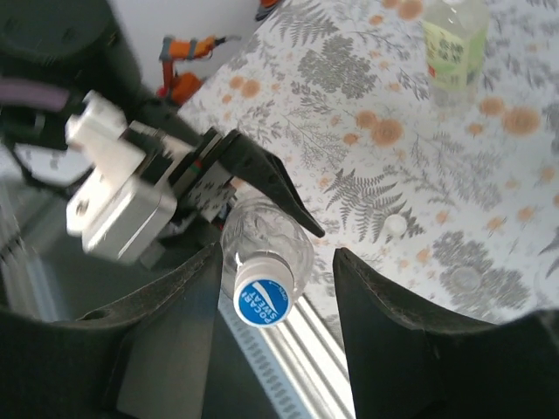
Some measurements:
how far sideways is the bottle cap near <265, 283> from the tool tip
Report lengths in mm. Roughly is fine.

left: 6 mm

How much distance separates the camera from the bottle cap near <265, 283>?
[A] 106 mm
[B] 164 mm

B

